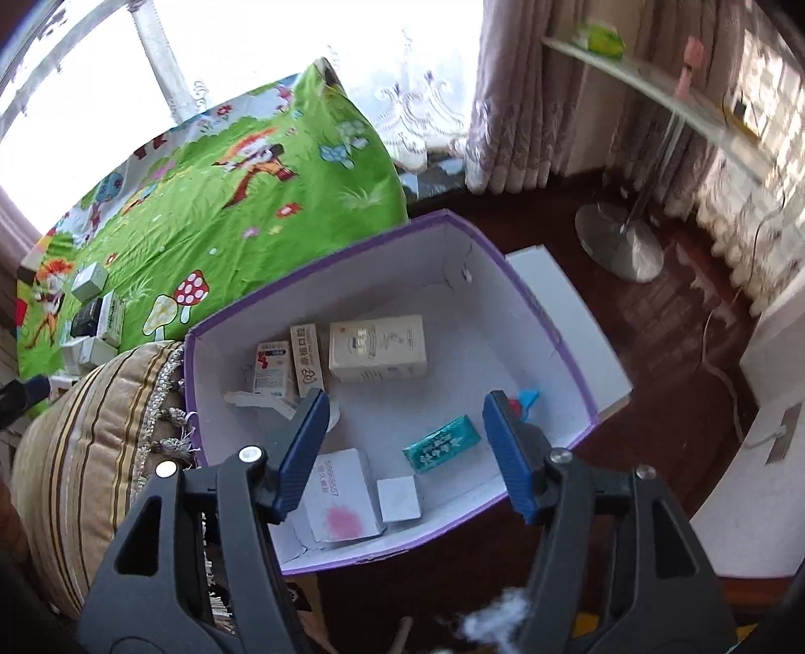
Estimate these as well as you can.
Prompt: how long is the thing, the white carton at pixel x=378, y=348
Give it in cm. If it isn't there, say "n/a".
Response: approximately 9.5 cm

Prompt: At which pixel can you see a purple box, and how far away, in cm? If it isn't there, say "n/a".
Response: x=554, y=332, 22.3 cm

